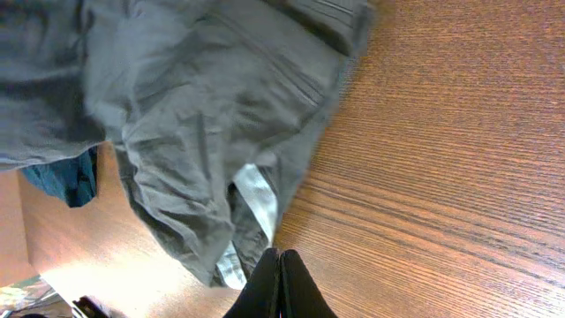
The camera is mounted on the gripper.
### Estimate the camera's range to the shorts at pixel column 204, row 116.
Around 280 mm

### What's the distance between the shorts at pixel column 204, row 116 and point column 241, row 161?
Around 60 mm

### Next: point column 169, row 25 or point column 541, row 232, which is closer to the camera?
Point column 541, row 232

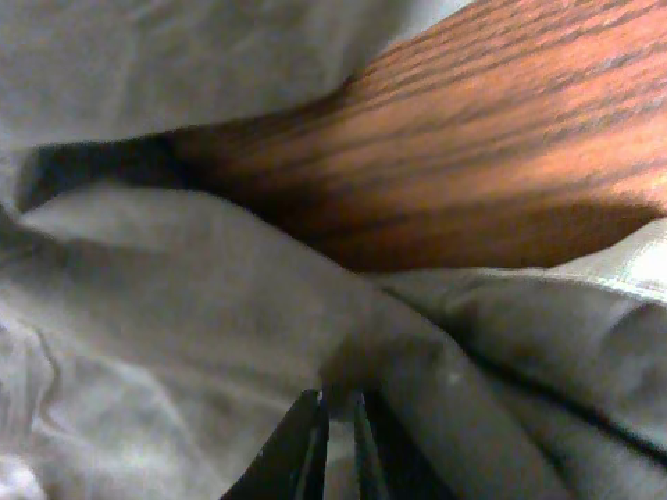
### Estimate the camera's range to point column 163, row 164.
Around 138 mm

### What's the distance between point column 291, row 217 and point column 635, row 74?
Around 84 mm

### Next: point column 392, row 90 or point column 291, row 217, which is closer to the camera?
Point column 392, row 90

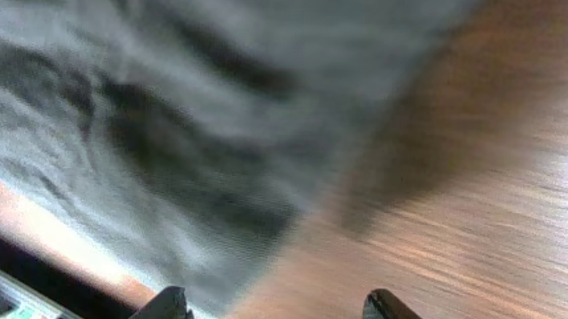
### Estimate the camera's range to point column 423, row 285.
Around 106 mm

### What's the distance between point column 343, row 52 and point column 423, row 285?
Around 64 mm

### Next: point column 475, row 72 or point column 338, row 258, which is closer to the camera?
Point column 475, row 72

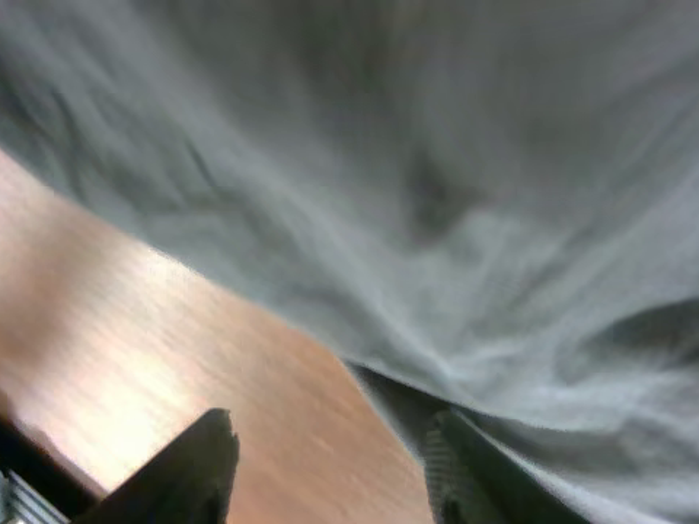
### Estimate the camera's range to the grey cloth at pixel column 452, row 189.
Around 139 mm

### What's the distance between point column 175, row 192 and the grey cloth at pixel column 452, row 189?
Around 106 mm

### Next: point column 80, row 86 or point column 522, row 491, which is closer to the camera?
Point column 522, row 491

